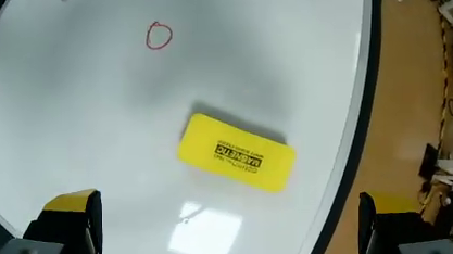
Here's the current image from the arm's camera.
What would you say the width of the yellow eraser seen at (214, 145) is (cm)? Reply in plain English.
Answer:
Measured across, the yellow eraser seen at (214, 145) comes to 4.5 centimetres.
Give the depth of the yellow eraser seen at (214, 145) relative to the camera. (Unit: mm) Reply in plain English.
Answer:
From the viewpoint of this photo, the yellow eraser seen at (214, 145) is 209 millimetres away.
